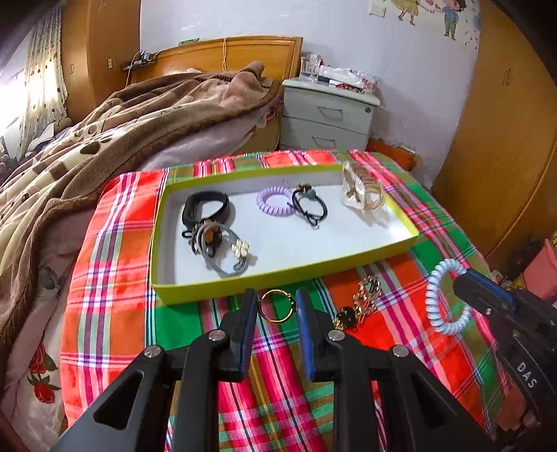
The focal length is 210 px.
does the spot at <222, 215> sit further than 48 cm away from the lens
No.
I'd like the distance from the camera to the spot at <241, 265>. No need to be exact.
20 cm from the camera.
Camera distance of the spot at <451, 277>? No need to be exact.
Depth: 21 cm.
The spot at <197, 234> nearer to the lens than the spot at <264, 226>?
Yes.
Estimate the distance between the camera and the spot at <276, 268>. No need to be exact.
Around 20 cm.
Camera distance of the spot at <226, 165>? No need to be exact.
I'd estimate 32 cm.
